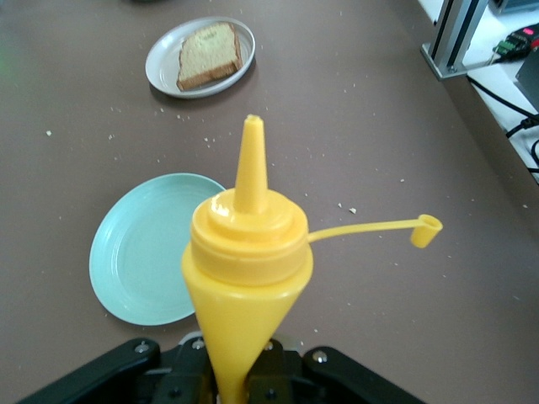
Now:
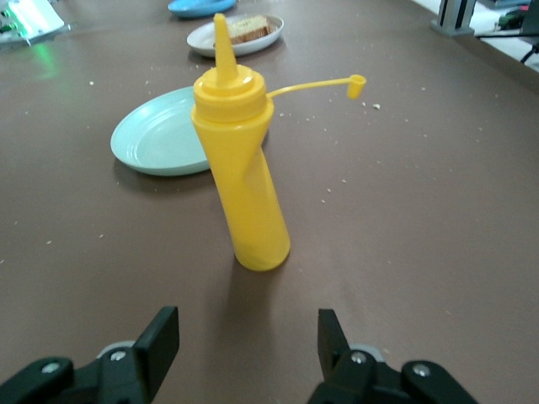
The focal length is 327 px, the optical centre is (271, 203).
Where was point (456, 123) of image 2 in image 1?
[428, 245]
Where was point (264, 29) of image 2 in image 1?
[233, 64]
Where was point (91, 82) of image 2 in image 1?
[48, 132]
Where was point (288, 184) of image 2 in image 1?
hidden
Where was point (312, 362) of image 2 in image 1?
out of view
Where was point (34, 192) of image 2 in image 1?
[25, 321]
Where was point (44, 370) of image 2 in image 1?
on the gripper
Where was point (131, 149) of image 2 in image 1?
[110, 271]
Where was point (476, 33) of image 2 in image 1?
[469, 69]
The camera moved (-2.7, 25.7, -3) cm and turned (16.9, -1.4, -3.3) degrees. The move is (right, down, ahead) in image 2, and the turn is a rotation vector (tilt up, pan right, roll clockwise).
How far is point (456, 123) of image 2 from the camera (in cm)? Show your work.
Match in image 1: (428, 245)
Lens distortion: small
Without the rotation = (428, 245) rotated by (-16.9, 1.4, 3.3) degrees = (447, 362)
Disparity in y = 362 - 123 = 239 px
Pixels from centre = 362 - 203 = 159 px
Depth = (focal length * move down - pixels from centre * move ahead) / disparity = (327 * 25.7 - 159 * (-3)) / 239 = (8403.9 - (-477)) / 239 = 8880.9 / 239 = 37.2 cm
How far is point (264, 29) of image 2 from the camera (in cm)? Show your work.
Match in image 1: (233, 64)
Lens distortion: small
Without the rotation = (233, 64) rotated by (-16.9, 1.4, 3.3) degrees = (248, 166)
Disparity in y = 166 - 29 = 137 px
Pixels from centre = 166 - 203 = -37 px
Depth = (focal length * move down - pixels from centre * move ahead) / disparity = (327 * 25.7 - (-37) * (-3)) / 137 = (8403.9 - 111) / 137 = 8292.9 / 137 = 60.5 cm
